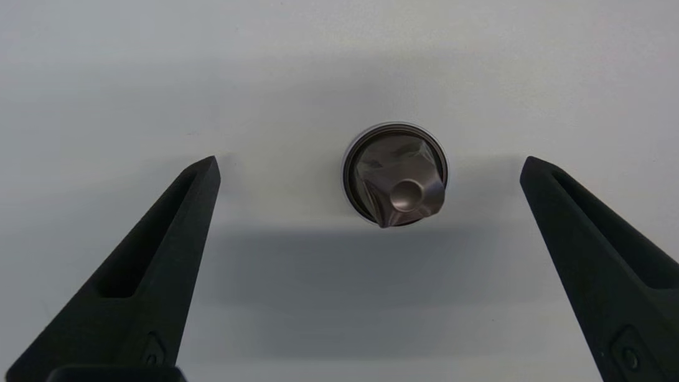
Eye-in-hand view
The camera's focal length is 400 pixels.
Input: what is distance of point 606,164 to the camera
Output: 5.4 inches
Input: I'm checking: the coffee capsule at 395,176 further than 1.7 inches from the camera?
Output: yes
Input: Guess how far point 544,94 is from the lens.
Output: 5.2 inches
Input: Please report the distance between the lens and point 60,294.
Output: 5.7 inches
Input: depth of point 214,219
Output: 5.5 inches
